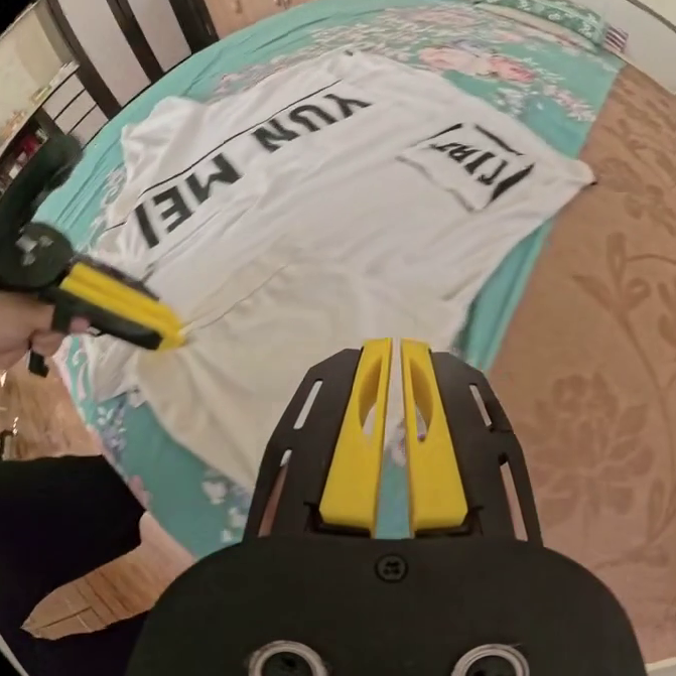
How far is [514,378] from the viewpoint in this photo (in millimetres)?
215

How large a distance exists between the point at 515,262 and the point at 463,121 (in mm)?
251

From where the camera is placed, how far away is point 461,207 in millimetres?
265

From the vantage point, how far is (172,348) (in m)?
0.266

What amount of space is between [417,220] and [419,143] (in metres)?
0.136

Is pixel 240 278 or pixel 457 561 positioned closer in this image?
pixel 457 561

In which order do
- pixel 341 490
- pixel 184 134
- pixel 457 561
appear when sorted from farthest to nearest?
pixel 184 134 > pixel 341 490 > pixel 457 561

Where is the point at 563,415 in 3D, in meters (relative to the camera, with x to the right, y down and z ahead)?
(0.205, 0.071, 0.197)

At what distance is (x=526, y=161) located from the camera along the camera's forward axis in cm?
27.6

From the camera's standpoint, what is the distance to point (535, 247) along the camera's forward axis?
0.803 feet

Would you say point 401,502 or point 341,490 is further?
point 401,502

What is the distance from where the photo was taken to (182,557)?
0.675ft

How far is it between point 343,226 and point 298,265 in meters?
0.061

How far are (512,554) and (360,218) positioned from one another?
0.293 m

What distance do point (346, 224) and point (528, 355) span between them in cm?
22.2

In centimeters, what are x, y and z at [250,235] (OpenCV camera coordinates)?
(-10.0, -11.3, 30.0)

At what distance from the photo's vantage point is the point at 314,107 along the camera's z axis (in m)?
0.351

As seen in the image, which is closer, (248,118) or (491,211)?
(491,211)

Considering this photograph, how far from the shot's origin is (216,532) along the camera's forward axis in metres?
0.208

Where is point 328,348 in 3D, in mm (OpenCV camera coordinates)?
(-8, 9, 248)

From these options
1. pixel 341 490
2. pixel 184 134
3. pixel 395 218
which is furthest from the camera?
pixel 184 134

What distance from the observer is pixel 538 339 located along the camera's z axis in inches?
8.68

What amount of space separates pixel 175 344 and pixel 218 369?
0.182 feet
